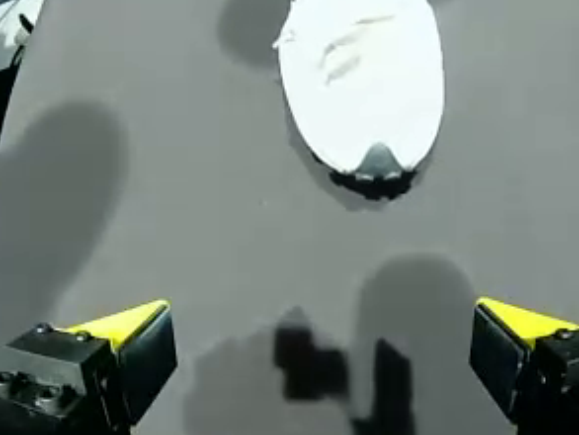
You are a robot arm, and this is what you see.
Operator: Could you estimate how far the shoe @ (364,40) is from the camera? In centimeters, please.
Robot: 21.8 centimeters
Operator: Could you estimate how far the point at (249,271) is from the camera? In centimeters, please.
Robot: 26.5 centimeters
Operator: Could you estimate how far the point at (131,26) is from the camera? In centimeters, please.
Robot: 33.9 centimeters
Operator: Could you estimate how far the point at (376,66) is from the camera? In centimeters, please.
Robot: 21.8 centimeters
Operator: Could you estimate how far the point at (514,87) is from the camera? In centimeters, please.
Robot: 27.7 centimeters
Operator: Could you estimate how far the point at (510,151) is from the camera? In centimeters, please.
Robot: 26.4 centimeters
